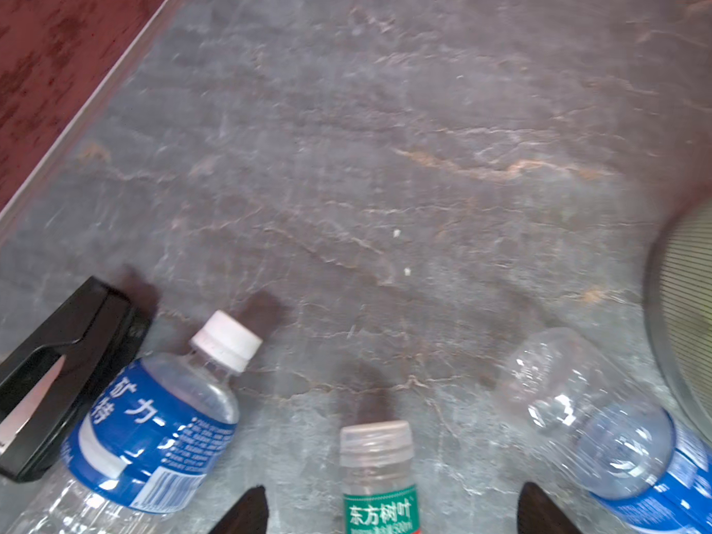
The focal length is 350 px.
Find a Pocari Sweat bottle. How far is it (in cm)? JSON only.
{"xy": [150, 438], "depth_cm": 15.4}
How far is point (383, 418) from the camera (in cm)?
22.7
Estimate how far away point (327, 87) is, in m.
0.281
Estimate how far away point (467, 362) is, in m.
0.241
